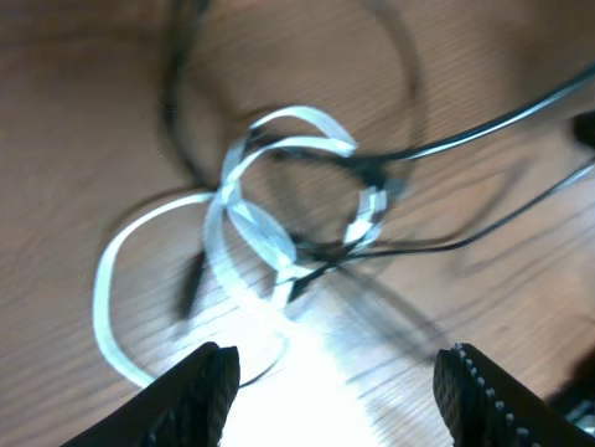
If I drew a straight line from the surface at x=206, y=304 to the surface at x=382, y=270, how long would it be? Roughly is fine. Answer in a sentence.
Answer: I get 12 centimeters.
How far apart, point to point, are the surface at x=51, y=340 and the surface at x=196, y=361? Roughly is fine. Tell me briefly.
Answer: Roughly 19 centimeters in a straight line.
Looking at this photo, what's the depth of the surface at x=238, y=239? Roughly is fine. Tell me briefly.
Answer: 26 centimeters or so.
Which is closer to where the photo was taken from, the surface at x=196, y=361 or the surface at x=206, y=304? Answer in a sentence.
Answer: The surface at x=196, y=361 is closer.
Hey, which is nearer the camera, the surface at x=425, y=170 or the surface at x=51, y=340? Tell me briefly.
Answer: The surface at x=51, y=340.
